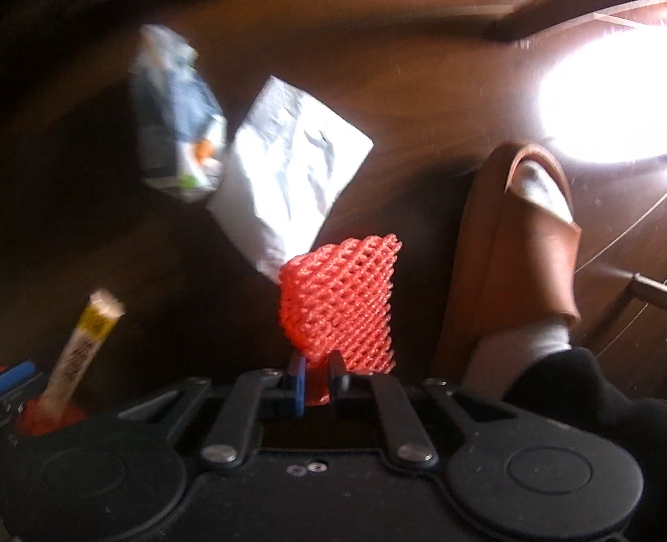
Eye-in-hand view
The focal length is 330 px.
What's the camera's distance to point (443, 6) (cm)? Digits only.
21.6
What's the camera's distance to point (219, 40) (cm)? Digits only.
19.6
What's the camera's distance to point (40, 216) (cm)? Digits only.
19.7
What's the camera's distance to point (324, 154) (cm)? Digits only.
21.7
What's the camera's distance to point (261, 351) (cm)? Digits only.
25.3
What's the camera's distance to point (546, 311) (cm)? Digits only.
19.6
